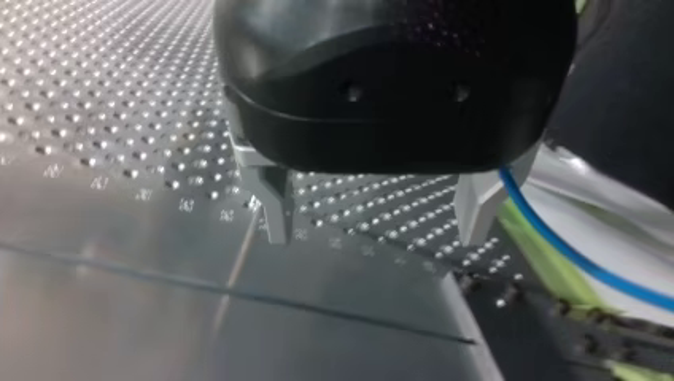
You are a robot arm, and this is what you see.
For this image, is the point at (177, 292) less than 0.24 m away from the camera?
yep
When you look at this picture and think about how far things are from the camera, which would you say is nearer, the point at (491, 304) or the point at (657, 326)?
the point at (491, 304)
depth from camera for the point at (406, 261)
0.277 m
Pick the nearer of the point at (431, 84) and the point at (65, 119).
the point at (431, 84)
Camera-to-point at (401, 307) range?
0.239 m
